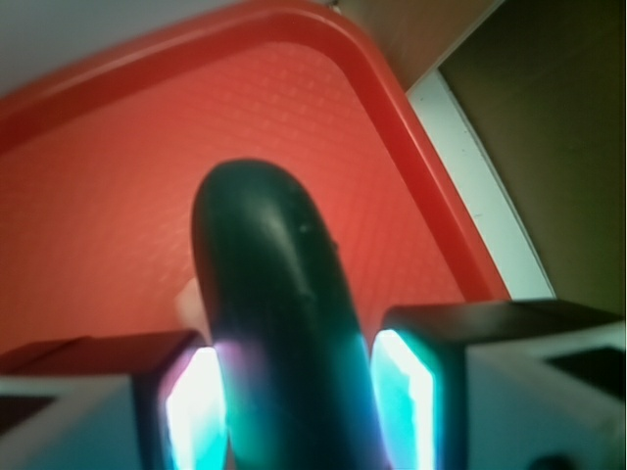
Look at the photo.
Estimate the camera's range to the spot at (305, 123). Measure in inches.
7.0
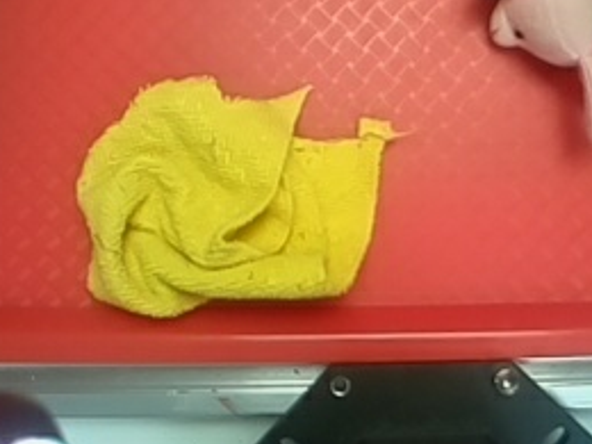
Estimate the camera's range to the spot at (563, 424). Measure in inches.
10.6
